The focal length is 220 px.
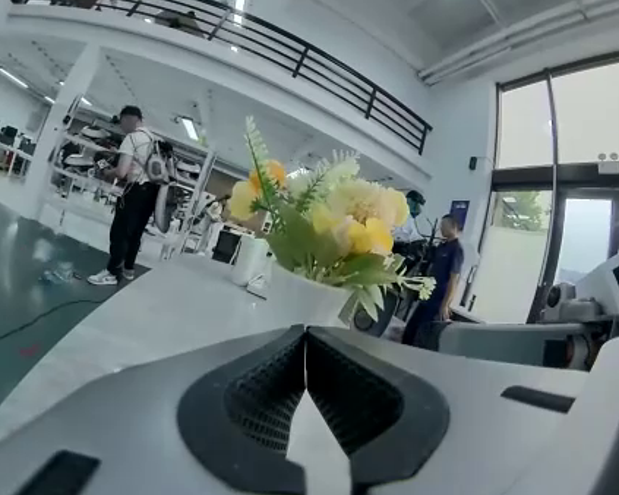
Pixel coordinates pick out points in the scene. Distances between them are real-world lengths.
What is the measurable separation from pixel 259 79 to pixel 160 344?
3.011 metres

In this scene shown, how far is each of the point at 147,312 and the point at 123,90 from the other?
17.133 feet

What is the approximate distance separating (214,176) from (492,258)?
736.5 centimetres

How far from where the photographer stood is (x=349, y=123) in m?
2.830

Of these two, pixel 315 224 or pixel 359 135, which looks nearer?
pixel 315 224

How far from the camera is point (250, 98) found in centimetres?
238.0

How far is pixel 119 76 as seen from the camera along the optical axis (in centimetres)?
237.3

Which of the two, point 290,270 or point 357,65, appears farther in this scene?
point 357,65

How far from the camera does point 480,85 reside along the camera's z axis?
8.678 ft

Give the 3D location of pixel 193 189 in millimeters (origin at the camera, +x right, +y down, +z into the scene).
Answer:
(-1397, -678, 2409)

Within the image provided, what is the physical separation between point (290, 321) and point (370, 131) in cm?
343.3

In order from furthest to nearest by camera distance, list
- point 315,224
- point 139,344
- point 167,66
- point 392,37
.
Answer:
1. point 392,37
2. point 167,66
3. point 139,344
4. point 315,224

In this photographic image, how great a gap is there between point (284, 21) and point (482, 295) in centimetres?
507.9

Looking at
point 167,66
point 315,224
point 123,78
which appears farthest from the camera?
point 123,78

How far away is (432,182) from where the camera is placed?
11.160ft

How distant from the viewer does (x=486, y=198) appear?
8.745 ft

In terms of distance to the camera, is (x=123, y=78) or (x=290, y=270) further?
(x=123, y=78)

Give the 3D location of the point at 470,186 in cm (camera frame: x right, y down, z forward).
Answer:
(238.3, -83.9, 277.2)

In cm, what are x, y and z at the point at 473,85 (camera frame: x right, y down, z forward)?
(295.7, -276.9, 277.2)

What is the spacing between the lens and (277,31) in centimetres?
232.2

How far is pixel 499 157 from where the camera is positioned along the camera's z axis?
2.608 metres

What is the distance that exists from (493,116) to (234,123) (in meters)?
4.650

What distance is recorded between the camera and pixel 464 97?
9.608ft
